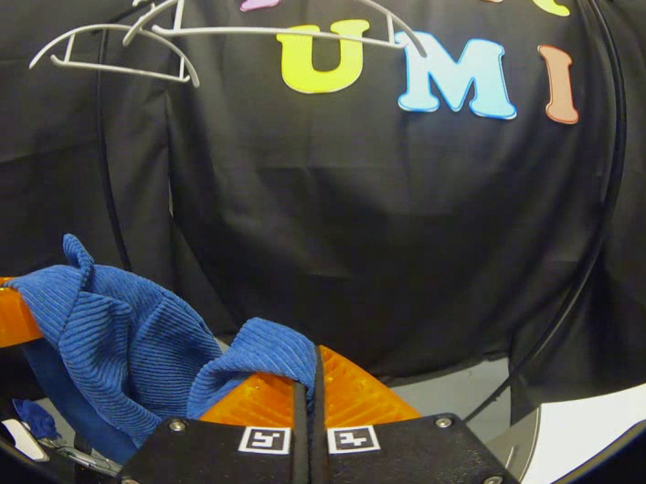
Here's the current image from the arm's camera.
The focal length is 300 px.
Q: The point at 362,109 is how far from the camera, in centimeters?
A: Maybe 74.9 centimeters.
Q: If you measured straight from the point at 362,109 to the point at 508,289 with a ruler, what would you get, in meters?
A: About 0.849 meters.
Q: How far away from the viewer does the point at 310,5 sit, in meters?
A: Maybe 0.671 meters.
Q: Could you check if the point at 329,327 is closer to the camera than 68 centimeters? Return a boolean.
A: False
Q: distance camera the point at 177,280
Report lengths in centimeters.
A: Maybe 111.0 centimeters.
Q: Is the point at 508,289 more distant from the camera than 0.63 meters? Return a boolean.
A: True
